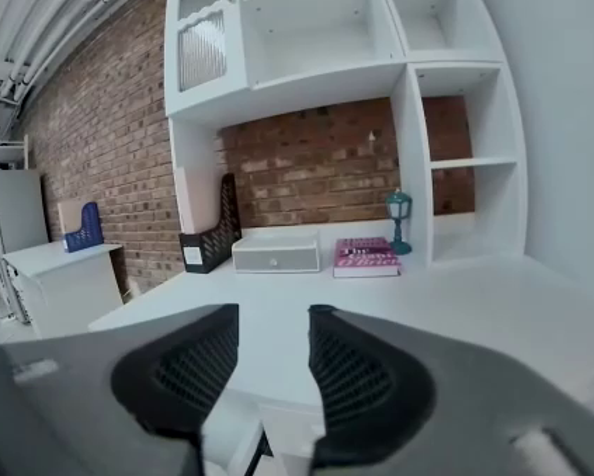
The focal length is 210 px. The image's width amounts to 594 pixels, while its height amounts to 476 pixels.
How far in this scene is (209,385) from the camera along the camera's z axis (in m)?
0.09

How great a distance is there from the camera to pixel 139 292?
1.19 metres

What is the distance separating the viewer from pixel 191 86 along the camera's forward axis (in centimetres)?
47.0

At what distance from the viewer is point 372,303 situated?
408 millimetres

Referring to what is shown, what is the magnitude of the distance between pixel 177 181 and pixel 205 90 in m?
0.28

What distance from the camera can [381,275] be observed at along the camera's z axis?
19.82 inches

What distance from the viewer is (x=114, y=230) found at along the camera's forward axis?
1.11 metres

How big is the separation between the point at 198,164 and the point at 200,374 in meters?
0.75

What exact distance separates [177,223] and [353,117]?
0.97m

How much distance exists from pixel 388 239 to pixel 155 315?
2.332ft

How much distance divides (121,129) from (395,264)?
1.52 metres

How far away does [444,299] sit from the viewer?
0.37 m

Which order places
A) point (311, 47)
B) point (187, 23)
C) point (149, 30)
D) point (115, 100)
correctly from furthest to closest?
point (115, 100), point (149, 30), point (311, 47), point (187, 23)

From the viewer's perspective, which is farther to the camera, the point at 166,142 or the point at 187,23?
the point at 166,142

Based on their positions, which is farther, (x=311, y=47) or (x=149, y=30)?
(x=149, y=30)

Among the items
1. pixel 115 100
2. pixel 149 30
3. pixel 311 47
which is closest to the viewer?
pixel 311 47

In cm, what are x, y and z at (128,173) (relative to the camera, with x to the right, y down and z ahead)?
(-99.6, -34.7, 97.2)

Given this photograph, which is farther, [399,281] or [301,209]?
[301,209]

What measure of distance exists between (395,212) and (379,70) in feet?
1.27

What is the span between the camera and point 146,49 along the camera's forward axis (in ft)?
2.40

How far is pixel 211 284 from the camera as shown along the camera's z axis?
1.782ft

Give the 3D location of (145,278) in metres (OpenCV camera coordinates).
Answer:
(-0.938, 0.294, 1.144)

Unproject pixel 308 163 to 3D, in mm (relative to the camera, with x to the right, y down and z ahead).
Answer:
(48, -289, 787)
